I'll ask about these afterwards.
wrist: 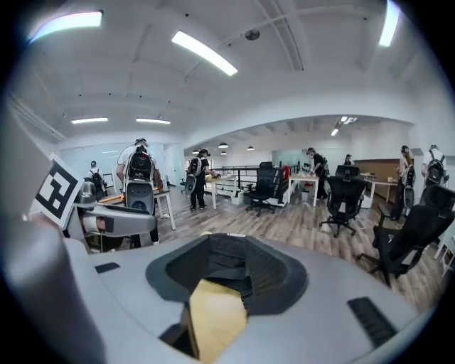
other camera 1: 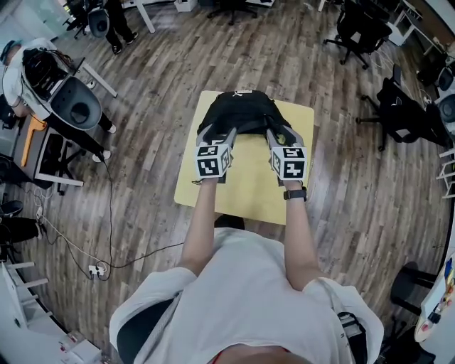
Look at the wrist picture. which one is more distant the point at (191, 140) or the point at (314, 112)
the point at (191, 140)
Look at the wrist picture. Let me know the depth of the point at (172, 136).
14.3ft
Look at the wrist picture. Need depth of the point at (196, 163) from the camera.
7.9ft
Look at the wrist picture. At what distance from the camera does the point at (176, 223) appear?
6.7ft
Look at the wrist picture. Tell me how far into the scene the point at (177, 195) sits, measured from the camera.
13.1ft
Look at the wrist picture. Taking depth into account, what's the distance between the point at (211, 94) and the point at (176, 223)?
13.7ft
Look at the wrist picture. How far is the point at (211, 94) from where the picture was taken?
10.4ft
